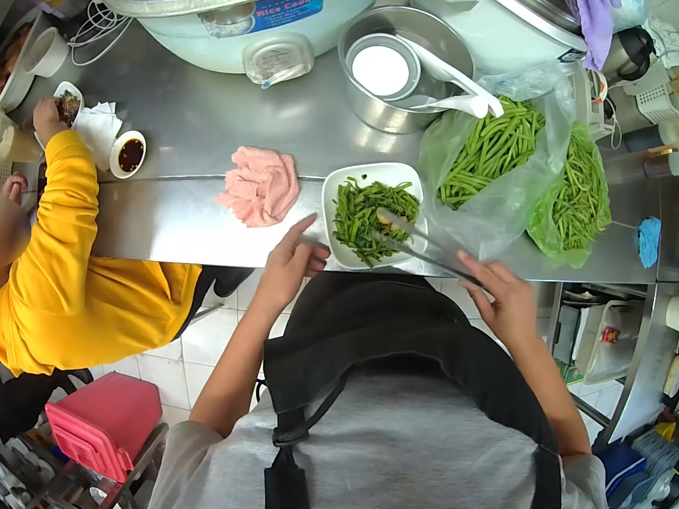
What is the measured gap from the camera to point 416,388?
20.2 cm

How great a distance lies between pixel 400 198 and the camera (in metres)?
0.443

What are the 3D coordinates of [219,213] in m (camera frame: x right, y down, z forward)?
(-0.196, -0.068, 0.472)

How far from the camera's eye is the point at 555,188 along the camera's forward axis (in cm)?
39.8

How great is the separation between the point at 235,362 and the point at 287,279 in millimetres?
123

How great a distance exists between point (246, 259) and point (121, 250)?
263 mm

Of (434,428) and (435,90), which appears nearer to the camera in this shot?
(434,428)

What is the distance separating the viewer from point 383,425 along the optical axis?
18.3 centimetres

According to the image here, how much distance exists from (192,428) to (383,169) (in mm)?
439

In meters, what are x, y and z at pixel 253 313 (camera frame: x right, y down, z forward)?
(-0.107, 0.074, 0.366)

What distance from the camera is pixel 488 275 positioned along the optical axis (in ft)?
1.124

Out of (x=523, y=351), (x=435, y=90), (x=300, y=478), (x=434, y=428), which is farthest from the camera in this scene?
(x=435, y=90)

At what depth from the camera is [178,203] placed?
46.9 cm

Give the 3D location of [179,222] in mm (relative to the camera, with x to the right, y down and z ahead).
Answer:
(-273, -56, 470)

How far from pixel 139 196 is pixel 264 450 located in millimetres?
494

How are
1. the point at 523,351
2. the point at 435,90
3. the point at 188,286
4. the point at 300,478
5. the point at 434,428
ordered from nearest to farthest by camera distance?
the point at 300,478 → the point at 434,428 → the point at 523,351 → the point at 435,90 → the point at 188,286

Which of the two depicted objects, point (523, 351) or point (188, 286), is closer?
point (523, 351)

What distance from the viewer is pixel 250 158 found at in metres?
0.453

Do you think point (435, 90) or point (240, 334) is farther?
point (435, 90)

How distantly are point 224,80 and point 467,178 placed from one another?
0.454m

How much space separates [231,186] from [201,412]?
0.340m

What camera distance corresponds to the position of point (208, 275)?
0.857 m

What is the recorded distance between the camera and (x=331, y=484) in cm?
15.0
